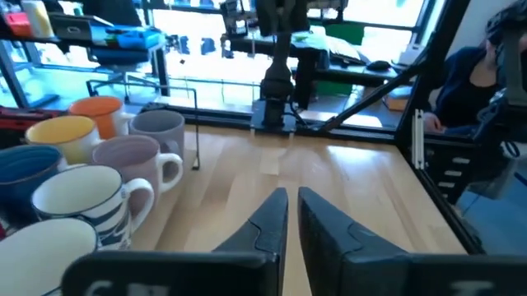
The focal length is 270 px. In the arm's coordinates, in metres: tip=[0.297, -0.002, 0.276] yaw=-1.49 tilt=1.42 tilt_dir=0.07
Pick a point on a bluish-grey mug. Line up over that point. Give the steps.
Bluish-grey mug: at (31, 163)
Spot straight below the gripper: below the image
Offset right in the image: about -0.318 m
Offset up in the image: about 0.218 m
Image right, in the arm's axes = (cos(yaw), sin(yaw)) = (cos(-1.49), sin(-1.49)) = (0.081, -0.997)
Image up, in the arm's axes = (-sin(yaw), cos(yaw)) = (0.997, 0.081)
Move = offset right * image right + offset up * image up = -0.318 * (0.081, -0.997) + 0.218 * (0.997, 0.081) = (0.192, 0.335) m
Target = tip + move = (0.297, -0.002) + (0.192, 0.335) = (0.489, 0.333) m
Distance to move = sqrt(0.192^2 + 0.335^2) = 0.386 m
Lined up before moving (within 0.02 m)? 0.386 >= 0.02, so no
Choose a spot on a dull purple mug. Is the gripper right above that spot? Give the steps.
Dull purple mug: at (128, 153)
Spot straight below the gripper: below the image
Offset right in the image: about -0.206 m
Offset up in the image: about 0.263 m
Image right, in the arm's axes = (cos(yaw), sin(yaw)) = (cos(-1.49), sin(-1.49)) = (0.081, -0.997)
Image up, in the arm's axes = (-sin(yaw), cos(yaw)) = (0.997, 0.081)
Move = offset right * image right + offset up * image up = -0.206 * (0.081, -0.997) + 0.263 * (0.997, 0.081) = (0.246, 0.227) m
Target = tip + move = (0.297, -0.002) + (0.246, 0.227) = (0.543, 0.225) m
Distance to move = sqrt(0.246^2 + 0.227^2) = 0.335 m
Lined up (within 0.02 m)? 0.335 >= 0.02, so no
